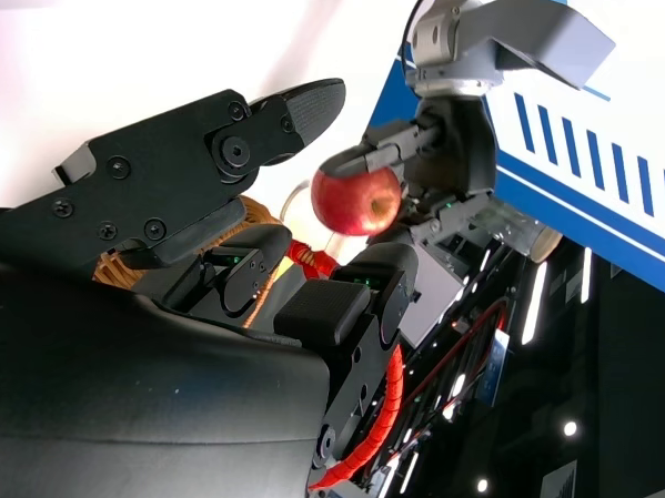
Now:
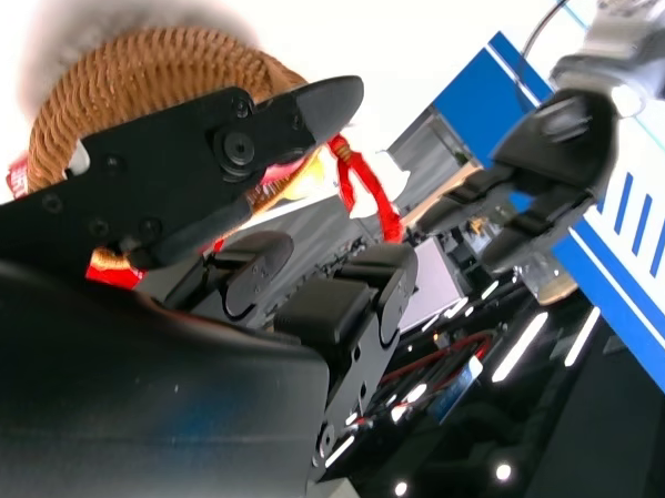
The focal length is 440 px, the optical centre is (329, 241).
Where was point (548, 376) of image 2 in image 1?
[573, 320]
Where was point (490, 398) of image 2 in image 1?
[528, 362]
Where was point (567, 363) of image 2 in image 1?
[583, 300]
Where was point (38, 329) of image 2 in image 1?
on the gripper
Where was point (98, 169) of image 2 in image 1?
on the gripper
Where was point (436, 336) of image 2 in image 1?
[455, 323]
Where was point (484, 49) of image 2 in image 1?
[395, 59]
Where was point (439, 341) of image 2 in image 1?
[458, 327]
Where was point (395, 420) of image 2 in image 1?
[450, 420]
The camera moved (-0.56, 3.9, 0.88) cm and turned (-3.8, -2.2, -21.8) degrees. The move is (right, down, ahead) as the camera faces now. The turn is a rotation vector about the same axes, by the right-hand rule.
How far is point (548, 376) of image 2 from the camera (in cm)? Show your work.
Match in image 1: (573, 320)
Lens distortion: small
With the camera's turn undone = (573, 320) rotated by (3.8, 2.2, 21.8) degrees = (549, 380)
Disparity in y = 380 - 376 = 4 px, too small to triangulate
Estimated depth ~ 419.6 cm
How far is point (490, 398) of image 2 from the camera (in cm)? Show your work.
Match in image 1: (528, 362)
Lens distortion: small
With the camera's turn undone = (528, 362) rotated by (3.8, 2.2, 21.8) degrees = (490, 401)
Disparity in y = 401 - 398 = 3 px, too small to triangulate
Estimated depth ~ 444.3 cm
